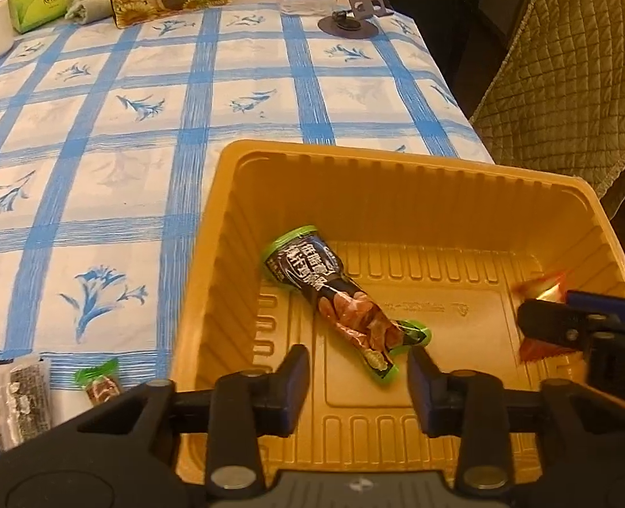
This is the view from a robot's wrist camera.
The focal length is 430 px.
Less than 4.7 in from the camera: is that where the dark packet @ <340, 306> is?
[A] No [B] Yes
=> A
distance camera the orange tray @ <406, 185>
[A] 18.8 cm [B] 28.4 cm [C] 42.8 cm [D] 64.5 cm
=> B
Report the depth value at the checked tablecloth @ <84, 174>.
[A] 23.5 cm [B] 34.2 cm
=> B
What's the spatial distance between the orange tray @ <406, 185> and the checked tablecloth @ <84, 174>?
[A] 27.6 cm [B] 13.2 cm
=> A
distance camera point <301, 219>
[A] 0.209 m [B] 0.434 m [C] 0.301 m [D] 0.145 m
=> C
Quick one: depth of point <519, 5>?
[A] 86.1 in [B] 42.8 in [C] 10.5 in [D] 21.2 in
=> A
